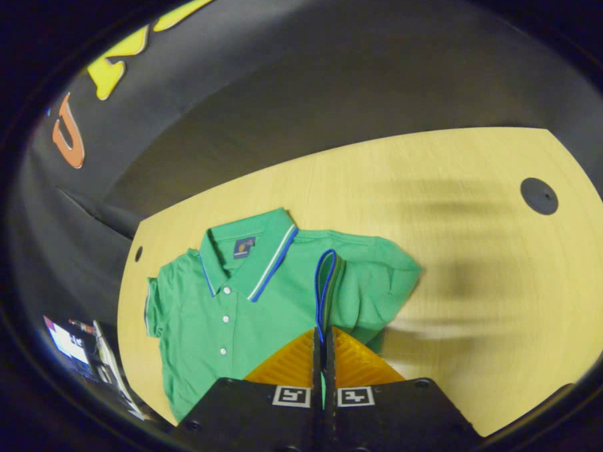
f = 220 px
Question: I want to know how far point (231, 167) is from the table at pixel (498, 310). A rough figure will do. Use a full sentence.
Answer: Taking depth into account, point (231, 167) and the table at pixel (498, 310) are 438 millimeters apart.

Question: Find the real distance, not the image one, between point (403, 361) and point (177, 134). A rough figure will do. Use a full sentence.
Answer: Point (177, 134) lies at a distance from point (403, 361) of about 425 millimeters.

Question: farther from camera: the table at pixel (498, 310) or the green shirt at pixel (218, 317)? Use a full sentence.
Answer: Between the table at pixel (498, 310) and the green shirt at pixel (218, 317), the one lying at greater depth is the green shirt.

Question: Point (407, 177): more than 390 millimeters from the lens or not?
Answer: no

Question: Is point (348, 174) at a shallower depth than point (156, 270)?
Answer: yes

Question: Which is closer to where the photo was taken from, point (231, 167) or point (177, 134)? Use a full sentence.
Answer: When point (231, 167) and point (177, 134) are compared by distance to the camera, the closer is point (177, 134).

